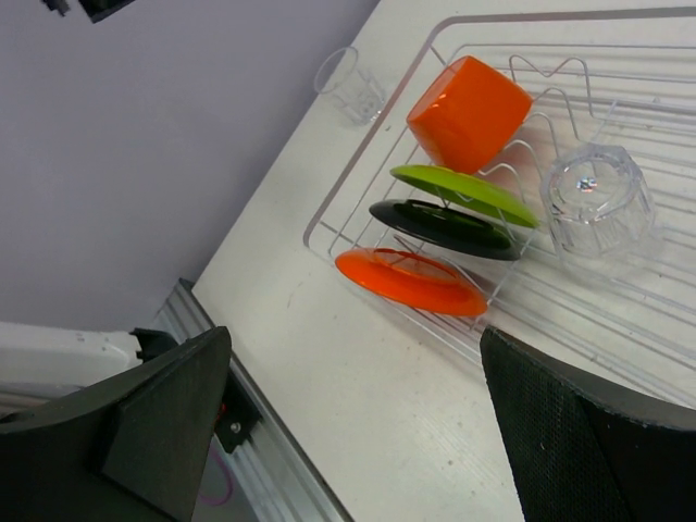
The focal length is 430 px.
If the gripper moves 5 inches in the direction it points, is it still short of the black plate at (455, 231), or not? (Y/N)
Y.
Please estimate how far the orange plate at (407, 277) lies ahead of the gripper tips along its pointing axis. Tell me briefly.
5.7 inches from the fingertips.
How far sideways must you move the gripper to be aligned with the orange faceted cup at (472, 109)? Tell me briefly.
I'd say 4.3 inches to the right.
How far apart are the fingertips and the lime-green plate at (472, 193)? Tell me briefly.
I'd put it at 9.0 inches.
Would moving the gripper 7.7 inches in its pointing direction leave it still before the orange faceted cup at (472, 109)? (Y/N)
Y.
In gripper-forward terms, how far away is the rack at (610, 89) from the tips? Tell me briefly.
About 13.4 inches, forward only.
left or right of the gripper, the orange plate at (407, 277)? Tell me briefly.
Right, no doubt.
